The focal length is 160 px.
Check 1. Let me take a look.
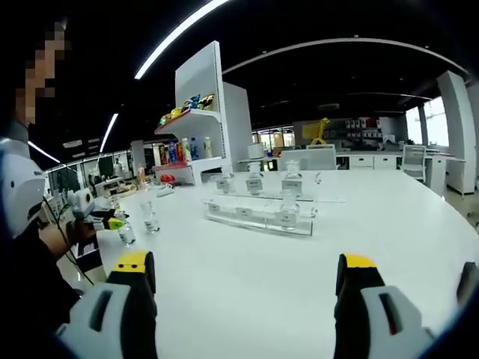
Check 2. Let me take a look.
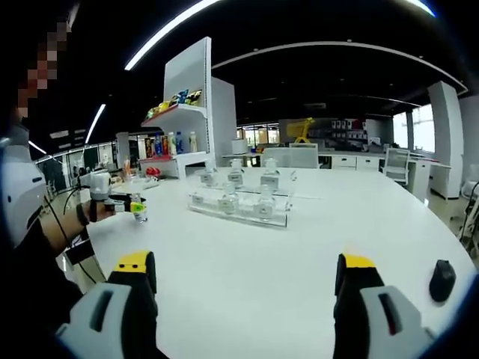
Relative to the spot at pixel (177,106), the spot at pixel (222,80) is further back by 230.0 cm.
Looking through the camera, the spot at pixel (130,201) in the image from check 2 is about 36.8 cm away.
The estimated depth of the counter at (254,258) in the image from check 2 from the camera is 26.8 cm.
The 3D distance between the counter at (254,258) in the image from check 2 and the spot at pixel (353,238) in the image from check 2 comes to 22.2 cm.
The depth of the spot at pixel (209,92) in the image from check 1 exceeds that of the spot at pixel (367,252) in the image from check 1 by 103.3 cm.
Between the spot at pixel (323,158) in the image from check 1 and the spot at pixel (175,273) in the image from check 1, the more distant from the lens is the spot at pixel (323,158) in the image from check 1.
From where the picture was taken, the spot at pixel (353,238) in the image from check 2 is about 27.2 cm away.
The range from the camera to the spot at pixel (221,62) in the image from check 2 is 257.0 cm.
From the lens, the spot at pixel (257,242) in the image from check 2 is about 32.0 cm away.
